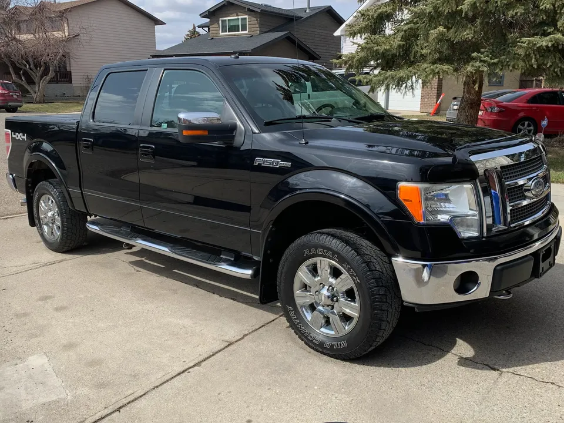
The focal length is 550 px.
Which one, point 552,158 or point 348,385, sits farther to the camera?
point 552,158

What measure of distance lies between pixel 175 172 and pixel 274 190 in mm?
1047

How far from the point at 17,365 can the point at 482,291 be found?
9.73ft

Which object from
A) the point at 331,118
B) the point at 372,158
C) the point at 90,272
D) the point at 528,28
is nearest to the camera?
the point at 372,158

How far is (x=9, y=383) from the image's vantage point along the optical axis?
3381 millimetres

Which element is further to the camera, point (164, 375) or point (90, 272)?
point (90, 272)

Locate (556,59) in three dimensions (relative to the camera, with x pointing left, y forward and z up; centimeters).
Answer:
(-512, 1024, 284)

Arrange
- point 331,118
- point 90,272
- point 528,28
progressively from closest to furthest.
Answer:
point 331,118 → point 90,272 → point 528,28

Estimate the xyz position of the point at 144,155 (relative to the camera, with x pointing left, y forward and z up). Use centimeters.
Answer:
(114, 454, 46)

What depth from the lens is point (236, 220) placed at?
4.00 metres

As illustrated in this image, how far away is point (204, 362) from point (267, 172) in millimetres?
1318

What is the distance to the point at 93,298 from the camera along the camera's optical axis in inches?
184

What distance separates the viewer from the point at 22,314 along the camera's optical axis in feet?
14.3

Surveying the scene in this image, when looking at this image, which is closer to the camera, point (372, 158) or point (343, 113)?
point (372, 158)

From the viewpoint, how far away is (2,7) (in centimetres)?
3278

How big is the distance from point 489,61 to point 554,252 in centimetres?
781

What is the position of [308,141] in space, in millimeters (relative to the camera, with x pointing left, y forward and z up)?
(-172, 3617, 459)

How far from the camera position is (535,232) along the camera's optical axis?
11.3ft

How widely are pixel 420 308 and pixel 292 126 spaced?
5.17ft

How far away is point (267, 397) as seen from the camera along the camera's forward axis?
316 cm

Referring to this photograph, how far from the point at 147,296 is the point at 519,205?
3024 millimetres

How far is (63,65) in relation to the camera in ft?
131

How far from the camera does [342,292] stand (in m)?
3.44
